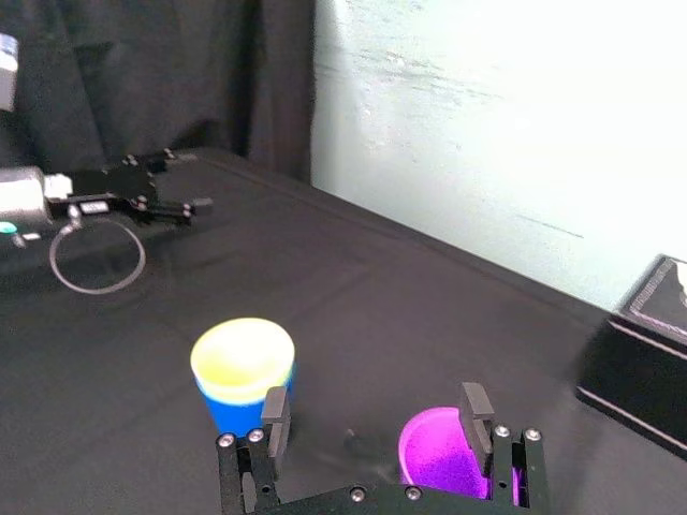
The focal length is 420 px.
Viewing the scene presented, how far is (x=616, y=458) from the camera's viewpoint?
1.035ft

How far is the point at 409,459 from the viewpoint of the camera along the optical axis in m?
0.25

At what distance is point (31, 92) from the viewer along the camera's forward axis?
2.356 ft

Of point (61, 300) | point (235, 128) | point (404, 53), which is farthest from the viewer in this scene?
point (235, 128)

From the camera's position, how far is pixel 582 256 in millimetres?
720

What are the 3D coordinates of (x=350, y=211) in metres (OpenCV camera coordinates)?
(0.005, -0.082, 0.661)

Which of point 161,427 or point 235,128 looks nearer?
point 161,427

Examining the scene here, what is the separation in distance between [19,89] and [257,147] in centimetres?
44.5

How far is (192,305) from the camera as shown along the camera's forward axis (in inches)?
18.14

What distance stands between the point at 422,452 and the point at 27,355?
37.1 cm

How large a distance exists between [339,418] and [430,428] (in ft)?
0.35

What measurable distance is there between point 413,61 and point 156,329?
68.0cm

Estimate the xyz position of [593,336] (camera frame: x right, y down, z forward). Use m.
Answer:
(0.251, 0.074, 0.429)

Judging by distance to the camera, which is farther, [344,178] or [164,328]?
[344,178]

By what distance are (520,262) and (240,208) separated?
52.6 centimetres

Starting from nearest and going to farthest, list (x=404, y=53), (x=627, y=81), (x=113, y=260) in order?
1. (x=113, y=260)
2. (x=627, y=81)
3. (x=404, y=53)

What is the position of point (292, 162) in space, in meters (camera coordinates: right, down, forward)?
(-0.125, -0.232, 0.962)

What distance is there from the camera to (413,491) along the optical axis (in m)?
0.12

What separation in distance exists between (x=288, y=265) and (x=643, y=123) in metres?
0.53

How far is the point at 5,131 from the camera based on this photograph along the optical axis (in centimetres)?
71.4

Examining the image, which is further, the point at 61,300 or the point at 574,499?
the point at 61,300

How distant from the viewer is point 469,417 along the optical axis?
16.4cm

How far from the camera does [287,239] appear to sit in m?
0.58
